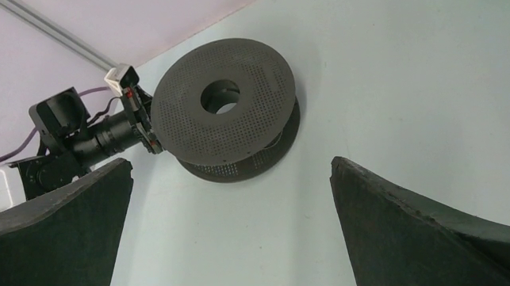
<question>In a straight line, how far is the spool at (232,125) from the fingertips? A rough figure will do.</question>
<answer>29 cm</answer>
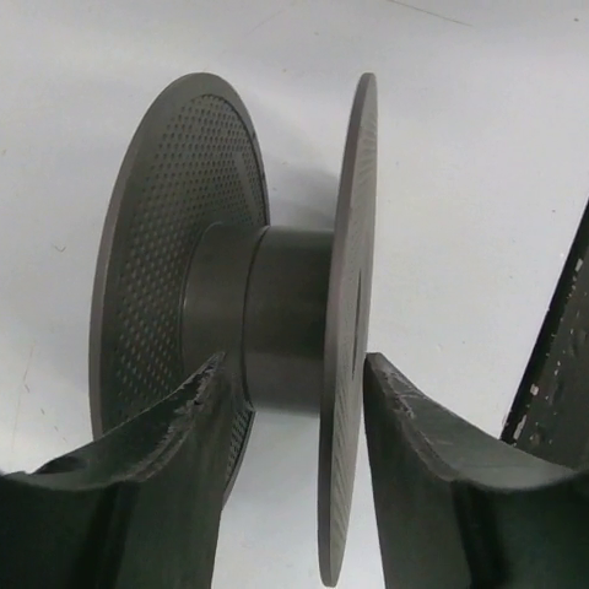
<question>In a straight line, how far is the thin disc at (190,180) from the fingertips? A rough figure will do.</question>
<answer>8 cm</answer>
